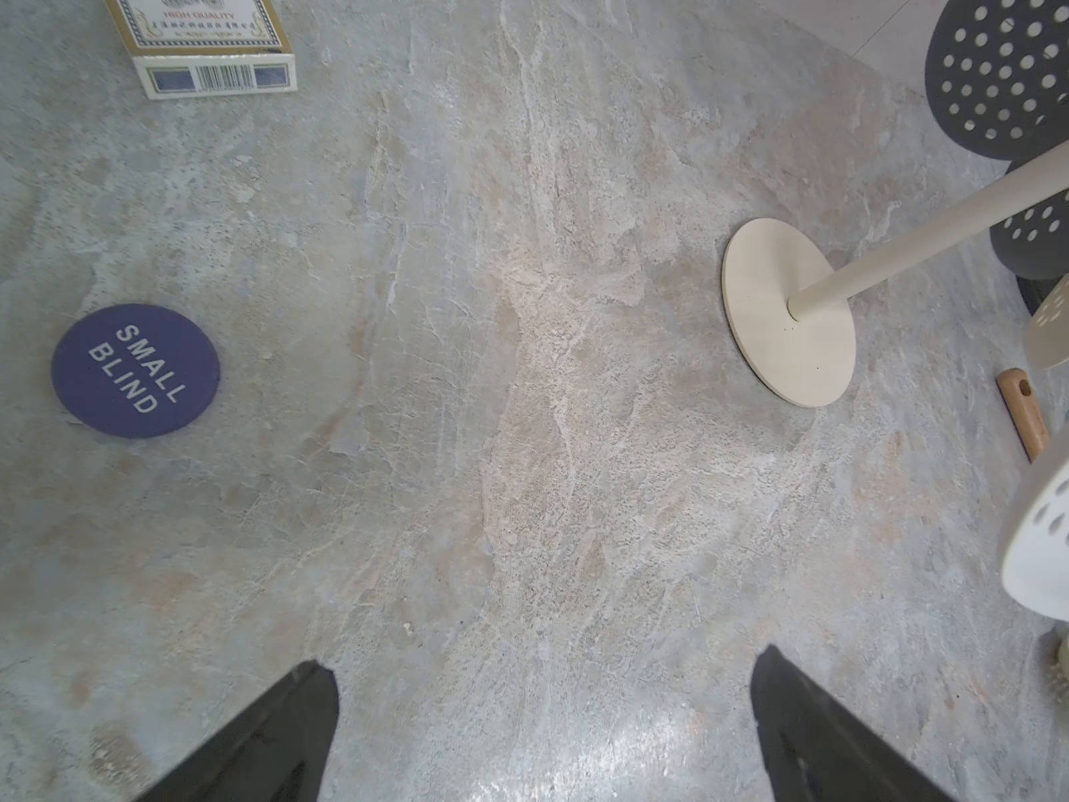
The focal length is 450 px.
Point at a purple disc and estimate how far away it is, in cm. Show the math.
Pixel: (135, 360)
Endpoints: (135, 304), (135, 438)
Span in the image = 438 - 304 = 134 px
True span ≈ 4.7 cm
Depth = focal length * true span / span in the image = 450 * 4.7 / 134 = 15.8 cm
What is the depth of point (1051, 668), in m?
0.391
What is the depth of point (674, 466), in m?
0.259
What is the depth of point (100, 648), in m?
0.145
